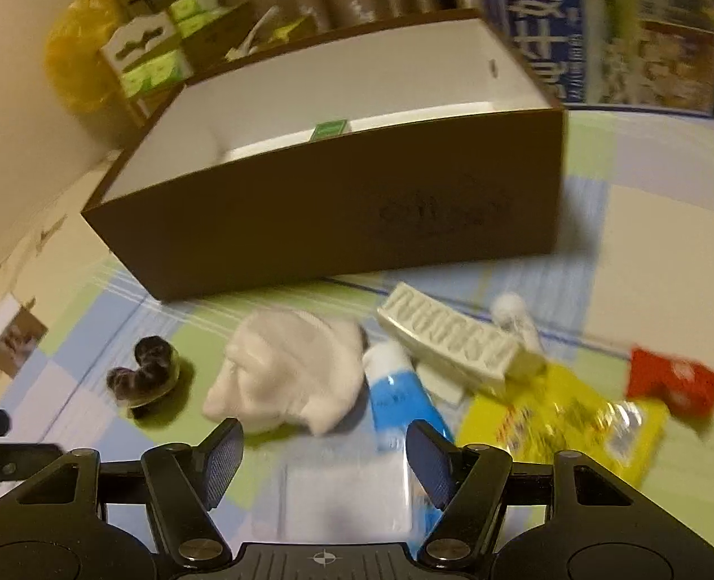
Q: the surface at (590, 24) or the surface at (78, 48) nearer to camera
A: the surface at (590, 24)
Q: How much extra depth does the surface at (64, 282) have over the surface at (609, 365), in cm?
A: around 73.1 cm
Q: The surface at (281, 89) is how far from the camera, in cm?
A: around 43.5 cm
Q: Need the closer of the surface at (214, 332) and the surface at (159, 501) to the camera.
A: the surface at (159, 501)
